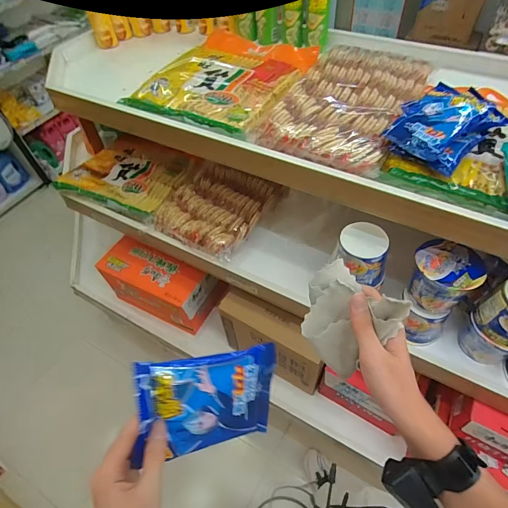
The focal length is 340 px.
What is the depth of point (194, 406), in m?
0.391
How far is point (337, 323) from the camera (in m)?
0.342
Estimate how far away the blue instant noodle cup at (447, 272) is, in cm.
72.2
